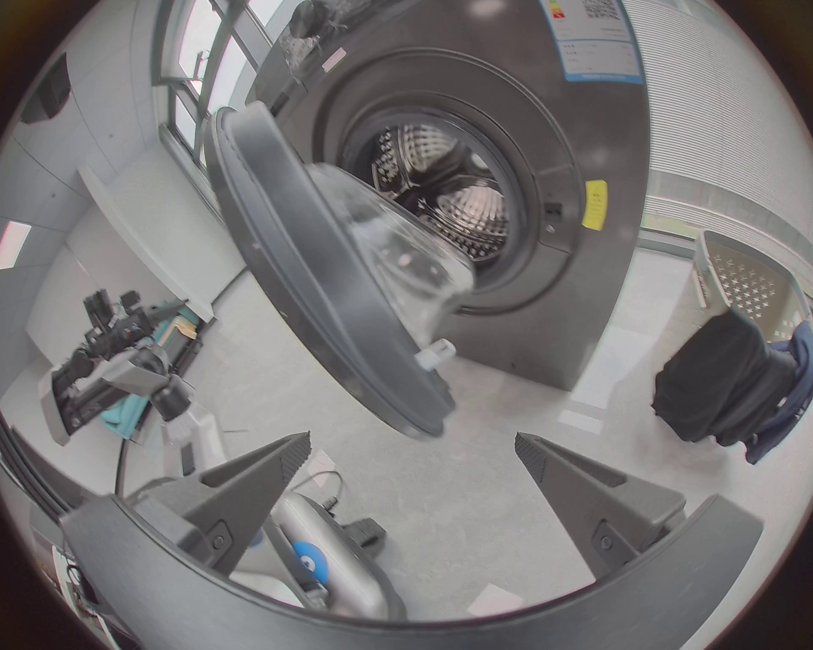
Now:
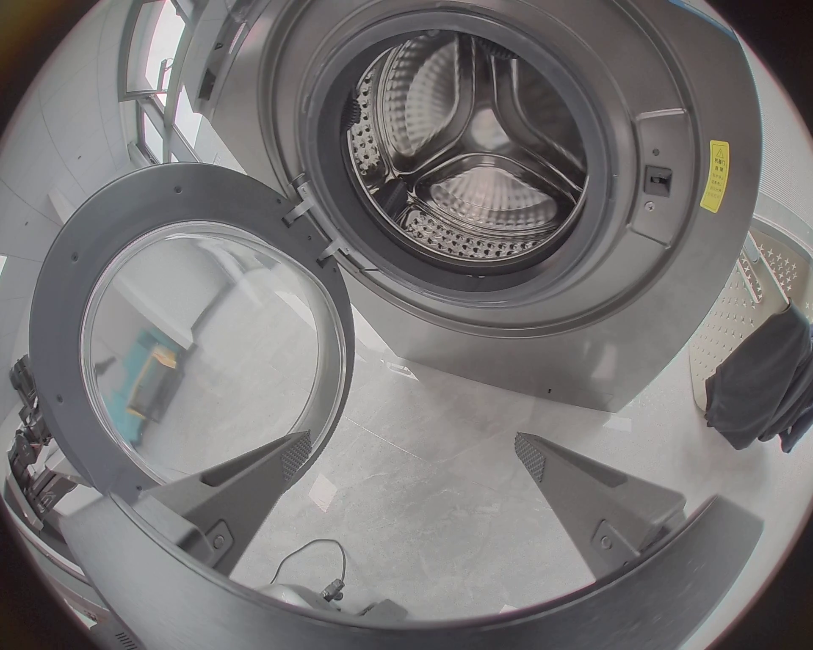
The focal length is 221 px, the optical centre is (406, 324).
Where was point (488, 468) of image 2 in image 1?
[460, 425]
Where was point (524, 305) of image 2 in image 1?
[481, 291]
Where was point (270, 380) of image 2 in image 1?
[287, 348]
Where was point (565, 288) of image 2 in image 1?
[504, 280]
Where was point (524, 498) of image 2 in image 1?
[486, 453]
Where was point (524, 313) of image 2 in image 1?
[483, 297]
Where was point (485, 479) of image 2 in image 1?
[456, 434]
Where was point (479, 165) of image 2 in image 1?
[474, 184]
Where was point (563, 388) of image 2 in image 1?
[523, 364]
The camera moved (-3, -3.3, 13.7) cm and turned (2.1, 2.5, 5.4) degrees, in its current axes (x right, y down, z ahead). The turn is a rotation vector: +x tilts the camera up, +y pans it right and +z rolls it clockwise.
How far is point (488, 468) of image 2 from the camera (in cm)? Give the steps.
Same point in image 1: (460, 425)
Lens distortion: too large to triangulate
Depth ≈ 40.1 cm
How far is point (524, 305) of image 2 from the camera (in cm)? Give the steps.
Same point in image 1: (481, 291)
Lens distortion: too large to triangulate
Depth ≈ 23.6 cm
